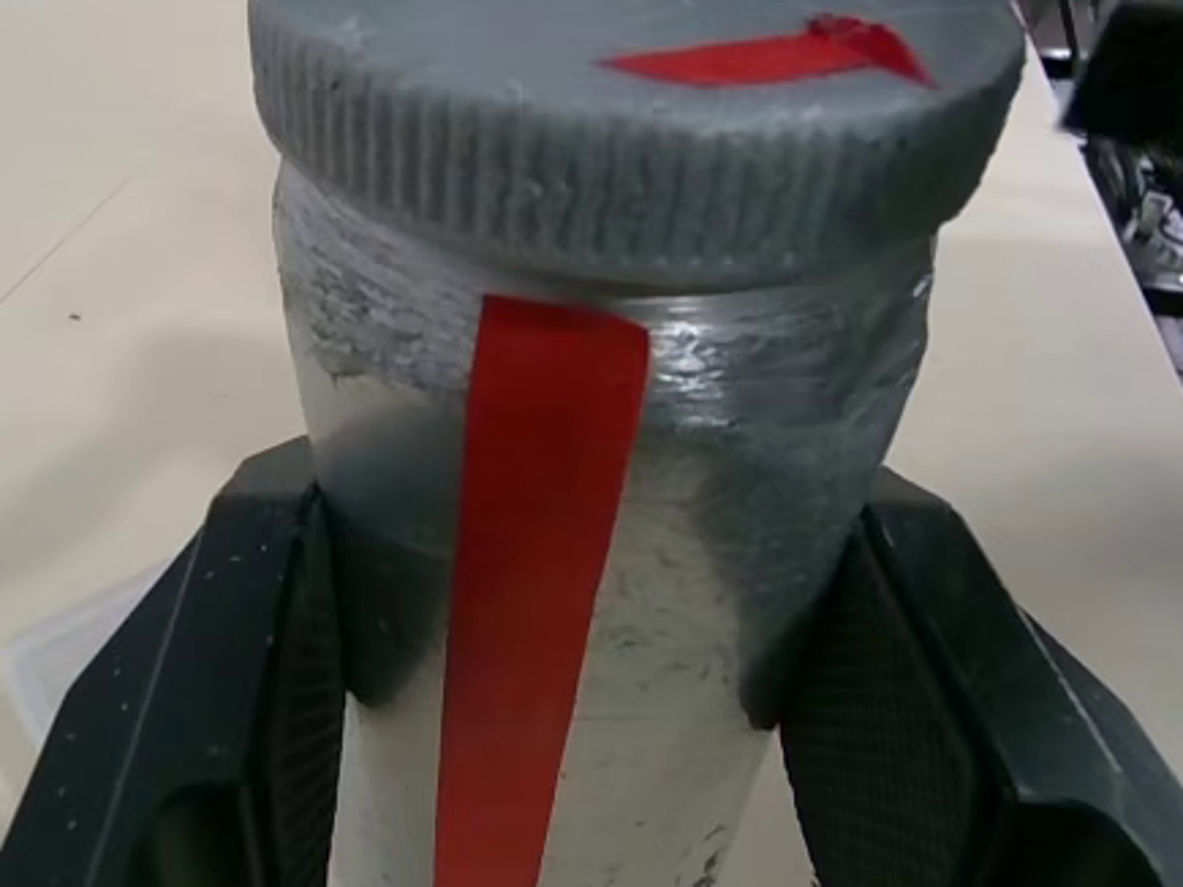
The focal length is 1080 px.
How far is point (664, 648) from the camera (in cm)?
7.0
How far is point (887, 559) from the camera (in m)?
0.072
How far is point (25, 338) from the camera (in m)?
0.390
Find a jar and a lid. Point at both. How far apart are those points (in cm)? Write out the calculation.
Jar: at (602, 561), depth ≈ 6.5 cm
Lid: at (635, 53), depth ≈ 5.7 cm
Offset across the image ≈ 2.8 cm
Depth offset = 6.5 − 5.7 = 0.8 cm
Total distance = √(offset across the image² + depth offset²) = √(2.8² + 0.8²) = 2.9 cm
